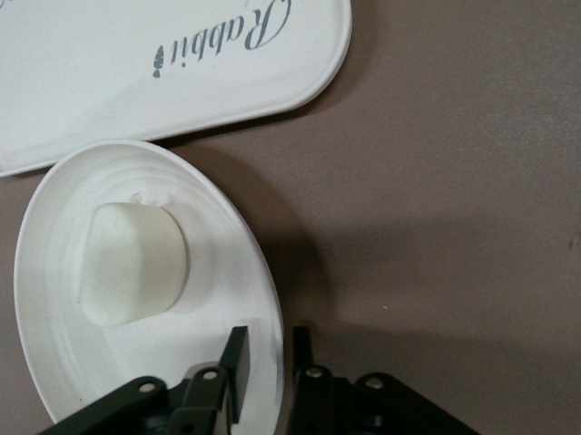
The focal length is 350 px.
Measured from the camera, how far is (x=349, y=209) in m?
0.154

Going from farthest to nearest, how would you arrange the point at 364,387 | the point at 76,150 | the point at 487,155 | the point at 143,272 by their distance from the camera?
the point at 76,150
the point at 143,272
the point at 487,155
the point at 364,387

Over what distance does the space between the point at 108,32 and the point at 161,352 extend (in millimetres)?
187

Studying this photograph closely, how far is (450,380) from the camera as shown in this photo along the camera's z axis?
0.141 m

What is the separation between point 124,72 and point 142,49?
0.017 m

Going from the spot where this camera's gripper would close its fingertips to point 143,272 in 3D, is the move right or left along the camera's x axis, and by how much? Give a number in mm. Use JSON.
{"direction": "left", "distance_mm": 57}

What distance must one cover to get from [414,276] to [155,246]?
116 millimetres

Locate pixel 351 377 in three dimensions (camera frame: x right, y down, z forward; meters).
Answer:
(0.026, 0.071, 0.156)

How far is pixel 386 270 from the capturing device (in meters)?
0.149

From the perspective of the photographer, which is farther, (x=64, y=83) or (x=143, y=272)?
(x=64, y=83)

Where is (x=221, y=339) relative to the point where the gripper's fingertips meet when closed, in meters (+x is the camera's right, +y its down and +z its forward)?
(-0.025, 0.001, 0.011)

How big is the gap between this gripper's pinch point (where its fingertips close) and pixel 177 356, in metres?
0.060

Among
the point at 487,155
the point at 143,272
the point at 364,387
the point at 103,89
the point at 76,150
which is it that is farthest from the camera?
the point at 103,89

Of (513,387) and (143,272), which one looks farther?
(143,272)

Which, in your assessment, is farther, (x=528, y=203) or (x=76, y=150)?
(x=76, y=150)

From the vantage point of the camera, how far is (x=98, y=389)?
0.225 metres

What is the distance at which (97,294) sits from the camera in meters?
0.159

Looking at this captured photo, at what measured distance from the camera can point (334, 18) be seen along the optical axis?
0.145 meters

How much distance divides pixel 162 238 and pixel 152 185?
0.105 feet

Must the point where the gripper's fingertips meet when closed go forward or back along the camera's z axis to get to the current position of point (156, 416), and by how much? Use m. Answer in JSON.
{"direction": "back", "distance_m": 0.059}

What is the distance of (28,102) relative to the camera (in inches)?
9.43

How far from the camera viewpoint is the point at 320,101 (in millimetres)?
153

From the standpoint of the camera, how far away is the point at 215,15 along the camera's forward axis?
0.558 feet

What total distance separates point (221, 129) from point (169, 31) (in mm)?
62

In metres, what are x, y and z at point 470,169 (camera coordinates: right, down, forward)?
(0.068, -0.019, 0.133)

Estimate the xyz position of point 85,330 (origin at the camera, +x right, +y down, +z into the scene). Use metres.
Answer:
(-0.136, 0.073, 0.228)

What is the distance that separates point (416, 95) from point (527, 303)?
0.089 meters
